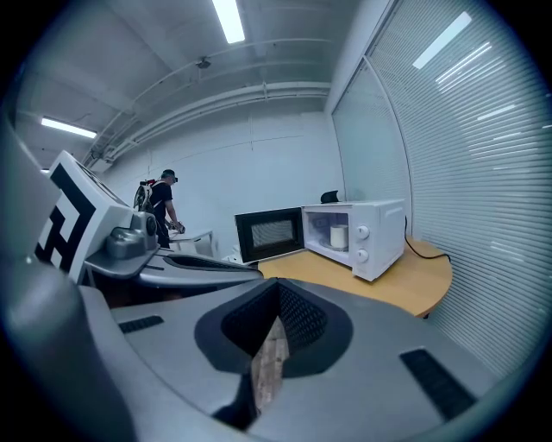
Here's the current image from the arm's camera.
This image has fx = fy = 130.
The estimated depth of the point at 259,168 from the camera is 84.3 inches.
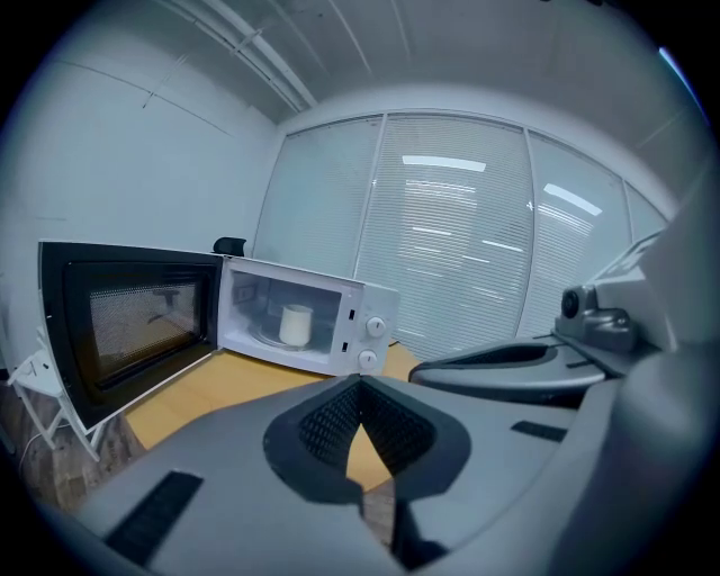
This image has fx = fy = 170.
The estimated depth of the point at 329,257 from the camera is 48.9 inches.
